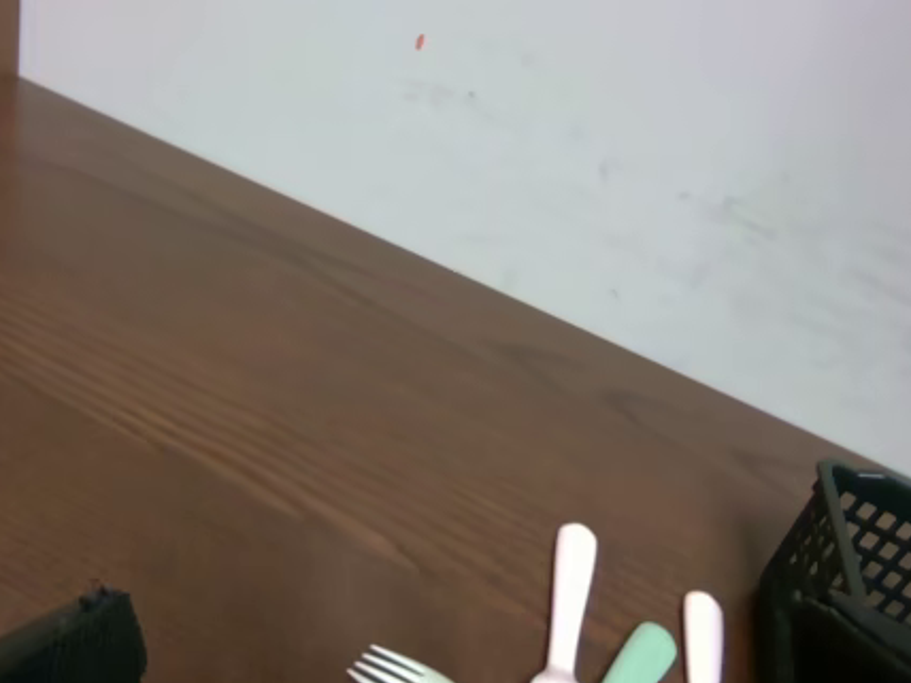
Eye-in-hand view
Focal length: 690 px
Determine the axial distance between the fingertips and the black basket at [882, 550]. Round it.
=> 0.23 metres
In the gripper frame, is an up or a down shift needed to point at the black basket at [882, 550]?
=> Down
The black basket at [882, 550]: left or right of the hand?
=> Right
